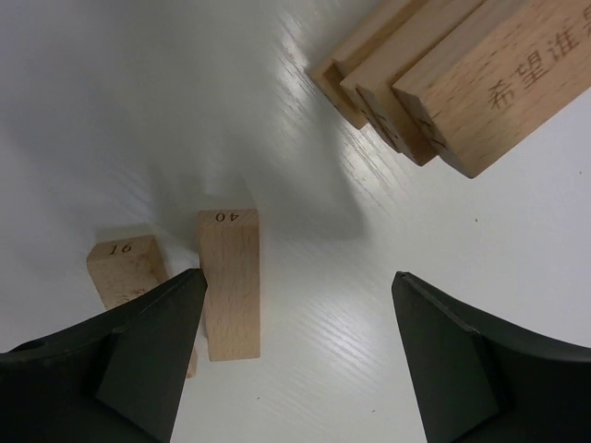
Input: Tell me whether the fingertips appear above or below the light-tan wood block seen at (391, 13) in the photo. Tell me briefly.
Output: In the photo, the fingertips are below the light-tan wood block seen at (391, 13).
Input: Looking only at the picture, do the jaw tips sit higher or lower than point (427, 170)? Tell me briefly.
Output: The jaw tips are lower in the picture.
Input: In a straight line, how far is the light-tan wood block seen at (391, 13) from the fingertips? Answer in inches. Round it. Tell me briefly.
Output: Around 4 inches to the light-tan wood block seen at (391, 13).
